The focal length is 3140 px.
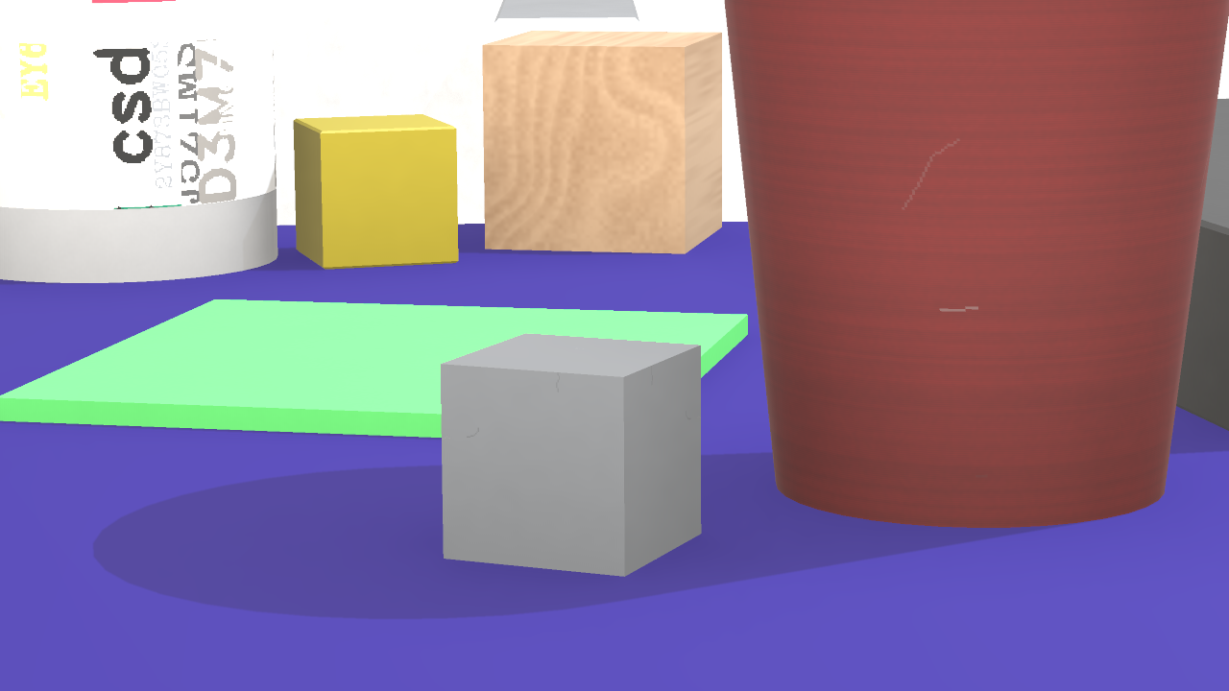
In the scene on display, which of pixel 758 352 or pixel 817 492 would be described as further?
pixel 758 352

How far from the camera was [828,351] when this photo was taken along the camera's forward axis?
0.418 meters

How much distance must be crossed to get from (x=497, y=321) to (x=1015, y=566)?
186 mm

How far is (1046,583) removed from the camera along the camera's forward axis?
386mm

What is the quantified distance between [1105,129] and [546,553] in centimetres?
9.0

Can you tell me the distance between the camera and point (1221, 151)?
581 millimetres

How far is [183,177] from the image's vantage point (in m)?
0.638

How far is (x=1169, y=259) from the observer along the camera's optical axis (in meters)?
0.418

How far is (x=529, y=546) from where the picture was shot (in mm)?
395

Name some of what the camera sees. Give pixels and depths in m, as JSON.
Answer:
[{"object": "cube", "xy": [602, 141], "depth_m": 0.672}]

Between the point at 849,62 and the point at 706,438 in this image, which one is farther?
the point at 706,438

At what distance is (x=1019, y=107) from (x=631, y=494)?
0.231ft

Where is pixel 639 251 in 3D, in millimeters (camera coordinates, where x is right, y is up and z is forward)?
(5, 20, 674)

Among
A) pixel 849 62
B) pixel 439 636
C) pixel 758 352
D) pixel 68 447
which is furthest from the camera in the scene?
pixel 758 352

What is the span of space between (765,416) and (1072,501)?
0.085 m

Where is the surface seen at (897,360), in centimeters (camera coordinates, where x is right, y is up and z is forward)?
(3.7, -0.2, 41.2)

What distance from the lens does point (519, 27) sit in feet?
8.956

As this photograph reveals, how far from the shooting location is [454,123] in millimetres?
3513
